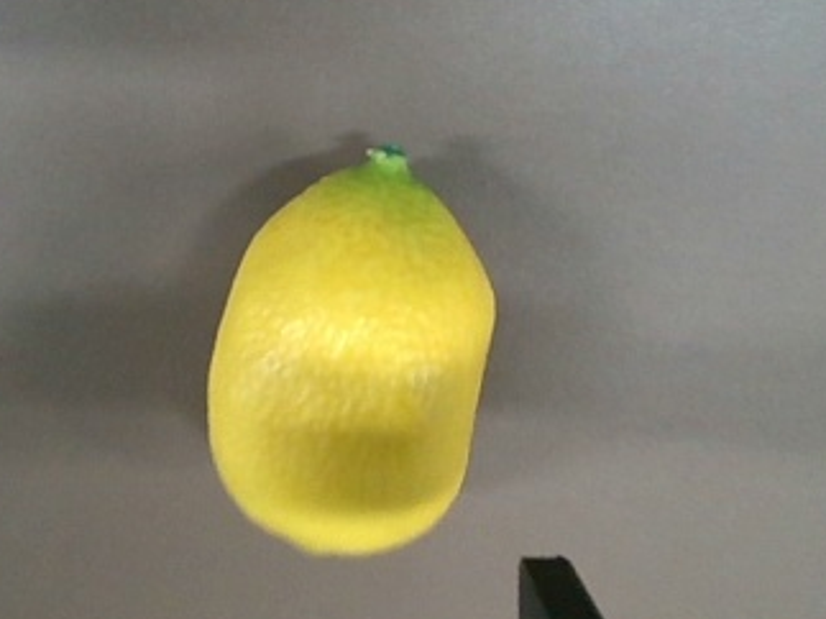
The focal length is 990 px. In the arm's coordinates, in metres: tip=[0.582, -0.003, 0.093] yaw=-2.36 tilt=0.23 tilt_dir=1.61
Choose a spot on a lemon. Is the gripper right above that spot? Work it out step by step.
Lemon: at (354, 336)
Spot straight below the gripper: (271, 445)
Gap right in the image ~ 0.017 m
Gap up in the image ~ 0.024 m
Image right, in the arm's axes = (cos(yaw), sin(yaw)) = (cos(-2.36), sin(-2.36)) = (-0.710, -0.704)
Image up, in the arm's axes = (-sin(yaw), cos(yaw)) = (0.704, -0.710)
Move = gap right * image right + gap up * image up = 0.017 * (-0.710, -0.704) + 0.024 * (0.704, -0.710) = (0.005, -0.029) m
Goal = tip + move = (0.582, -0.003) + (0.005, -0.029) = (0.587, -0.032) m
Length of the move = sqrt(0.005**2 + (-0.029)**2) = 0.029 m
Lined up (within 0.02 m)? 0.029 >= 0.02, so no
